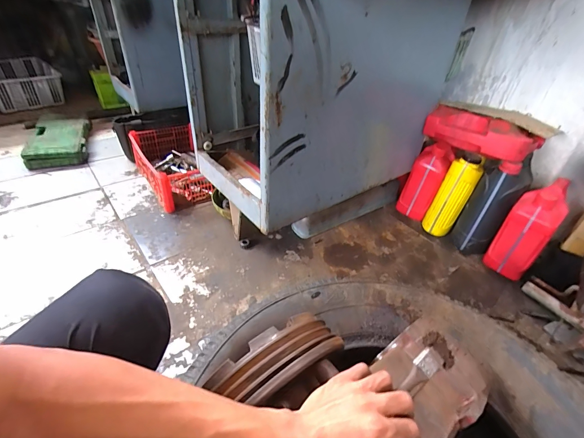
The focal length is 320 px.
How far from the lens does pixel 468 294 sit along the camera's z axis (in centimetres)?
90.2

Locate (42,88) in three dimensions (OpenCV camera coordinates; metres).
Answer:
(-1.352, -0.705, 1.712)

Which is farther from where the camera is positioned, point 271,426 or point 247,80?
point 247,80

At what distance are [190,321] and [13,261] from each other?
59.4 centimetres

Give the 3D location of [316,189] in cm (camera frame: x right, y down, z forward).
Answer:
(6.4, -7.7, 82.0)

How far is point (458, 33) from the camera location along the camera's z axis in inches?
33.31

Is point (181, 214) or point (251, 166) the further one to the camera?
point (181, 214)

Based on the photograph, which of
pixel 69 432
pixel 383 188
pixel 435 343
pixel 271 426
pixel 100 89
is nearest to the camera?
pixel 69 432

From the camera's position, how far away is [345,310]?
633 millimetres

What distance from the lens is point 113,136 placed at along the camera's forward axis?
4.989 feet

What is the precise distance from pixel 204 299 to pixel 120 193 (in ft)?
2.024

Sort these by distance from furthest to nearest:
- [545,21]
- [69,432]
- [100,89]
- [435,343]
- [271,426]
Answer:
[100,89] > [545,21] > [435,343] > [271,426] > [69,432]

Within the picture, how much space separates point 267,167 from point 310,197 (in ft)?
0.581

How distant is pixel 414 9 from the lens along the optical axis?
713 millimetres

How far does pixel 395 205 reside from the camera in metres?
1.191

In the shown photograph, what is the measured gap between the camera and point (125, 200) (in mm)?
1157

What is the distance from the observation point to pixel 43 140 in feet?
4.193

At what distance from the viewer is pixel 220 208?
103.3 cm

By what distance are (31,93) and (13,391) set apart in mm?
2043

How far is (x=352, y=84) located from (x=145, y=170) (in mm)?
913

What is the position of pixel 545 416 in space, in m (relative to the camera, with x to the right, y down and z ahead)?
(0.401, 0.311, 0.499)

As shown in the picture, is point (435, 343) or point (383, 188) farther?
point (383, 188)

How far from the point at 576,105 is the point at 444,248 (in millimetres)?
514
